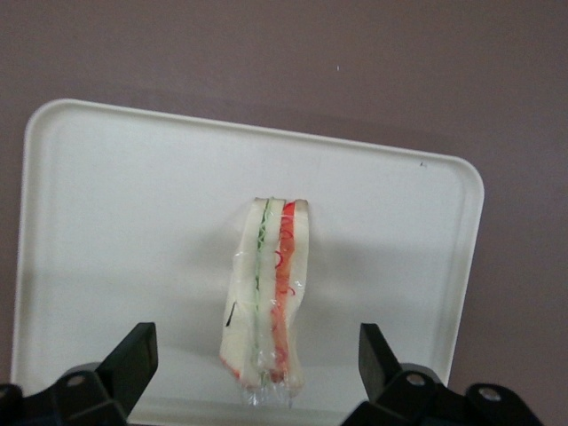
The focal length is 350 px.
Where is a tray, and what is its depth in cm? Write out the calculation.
Location: (137, 199)
Endpoints: (19, 248), (460, 313)
Span in the image = sqrt((460 - 19)**2 + (313 - 248)**2) = 446 px
True span ~ 38.0 cm
Distance from the camera = focal length * true span / span in the image = 350 * 38.0 / 446 = 29.8 cm
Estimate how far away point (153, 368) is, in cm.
14.4
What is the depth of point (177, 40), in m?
0.273
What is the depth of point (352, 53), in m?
0.285
